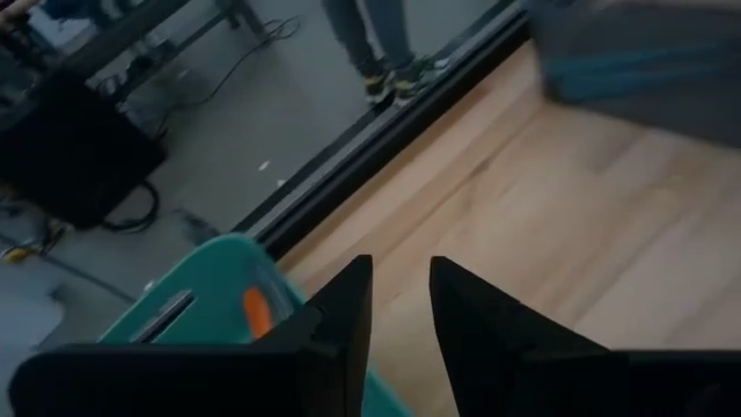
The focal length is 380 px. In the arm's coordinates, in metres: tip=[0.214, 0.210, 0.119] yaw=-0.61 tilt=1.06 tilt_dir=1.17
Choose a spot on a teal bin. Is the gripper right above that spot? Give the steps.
Teal bin: pixel (229, 265)
Where the gripper would land: (475, 384)
Offset right in the image ~ -0.130 m
Offset up in the image ~ 0.066 m
Image right, in the arm's axes = (cos(yaw), sin(yaw)) = (cos(-0.61), sin(-0.61)) = (0.820, -0.573)
Image up, in the arm's axes = (-sin(yaw), cos(yaw)) = (0.573, 0.820)
Move = offset right * image right + offset up * image up = -0.130 * (0.820, -0.573) + 0.066 * (0.573, 0.820) = (-0.069, 0.129) m
New position = tip + move = (0.214, 0.210) + (-0.069, 0.129) = (0.145, 0.339) m
Distance to move = sqrt((-0.069)**2 + 0.129**2) = 0.146 m
Lined up (within 0.02 m)? 0.146 >= 0.02, so no
